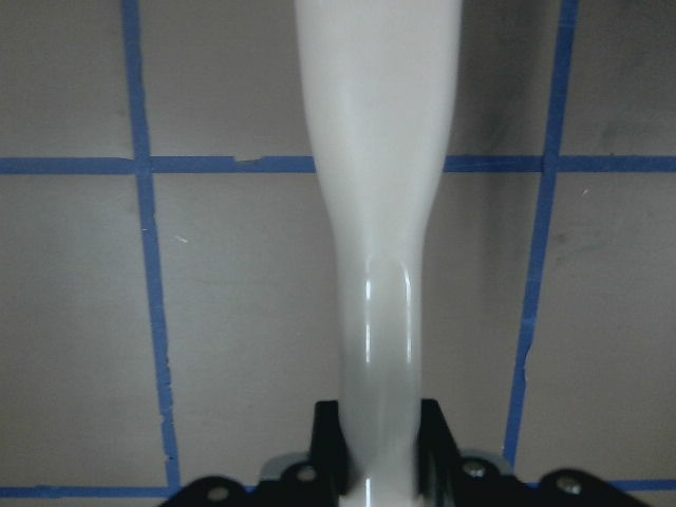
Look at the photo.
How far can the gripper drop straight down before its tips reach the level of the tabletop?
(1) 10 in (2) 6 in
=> (2) 6 in
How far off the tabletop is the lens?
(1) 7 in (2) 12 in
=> (2) 12 in
